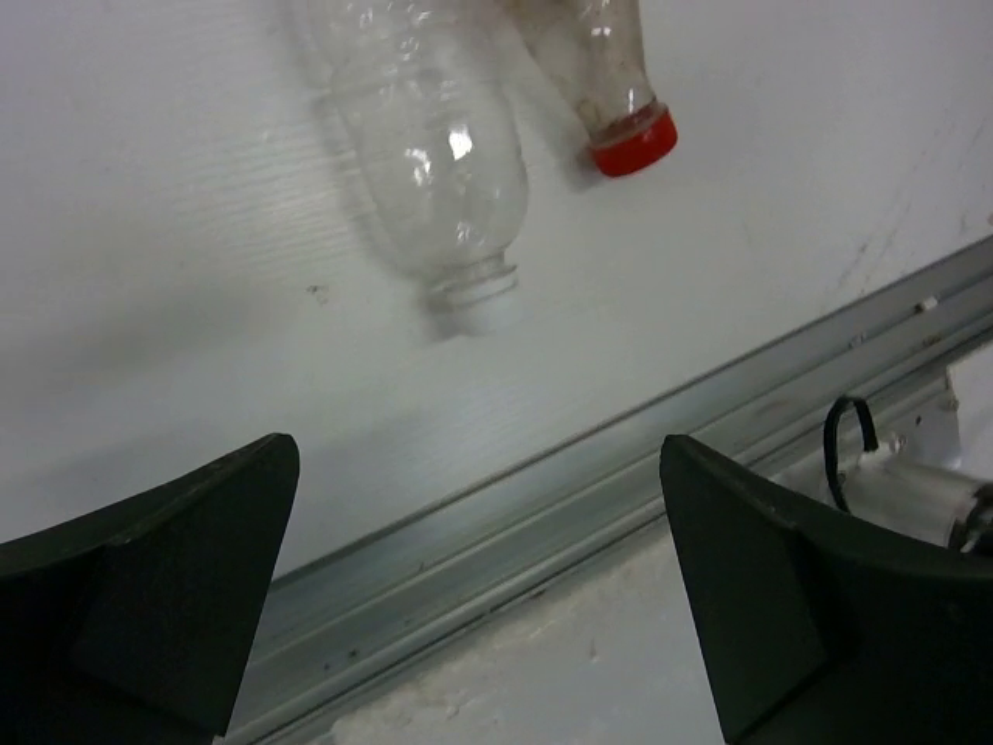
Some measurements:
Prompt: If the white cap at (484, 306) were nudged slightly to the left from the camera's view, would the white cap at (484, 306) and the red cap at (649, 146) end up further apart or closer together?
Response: further apart

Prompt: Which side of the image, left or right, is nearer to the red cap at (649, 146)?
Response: right

